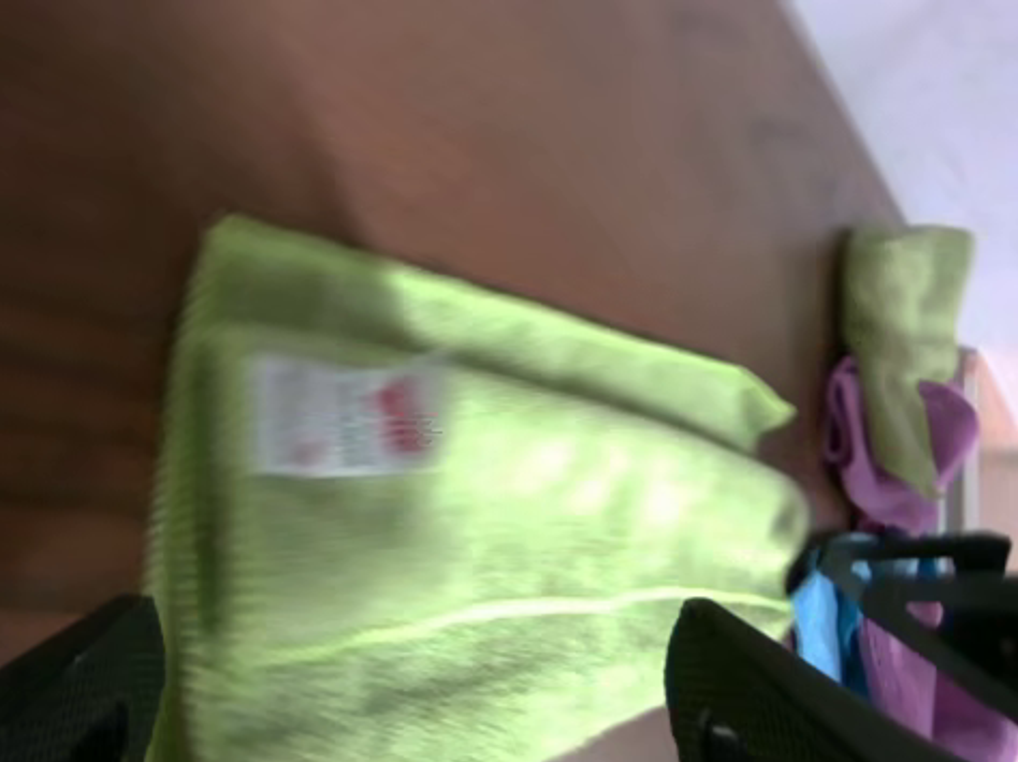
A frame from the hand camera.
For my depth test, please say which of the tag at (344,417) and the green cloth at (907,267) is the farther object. the green cloth
